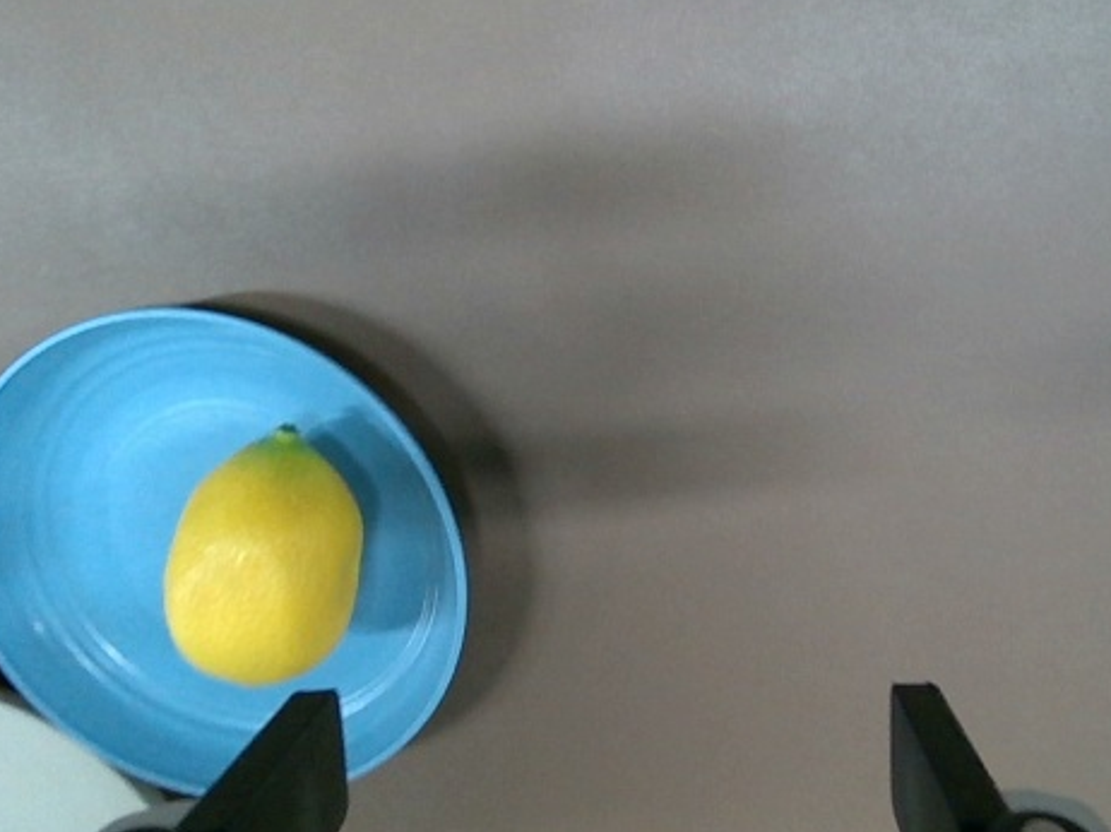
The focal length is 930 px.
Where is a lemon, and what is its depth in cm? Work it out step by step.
Position in the image: (263, 559)
Endpoints: (181, 652), (348, 486)
Apparent size = sqrt((348 - 181)^2 + (652 - 486)^2) = 235 px
Actual size ≈ 7.5 cm
Depth = focal length * actual size / apparent size = 930 * 7.5 / 235 = 29.7 cm
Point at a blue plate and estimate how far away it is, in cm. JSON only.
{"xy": [51, 477], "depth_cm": 35.4}
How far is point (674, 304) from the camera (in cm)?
32.7
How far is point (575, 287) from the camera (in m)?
0.329
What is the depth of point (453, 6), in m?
0.309
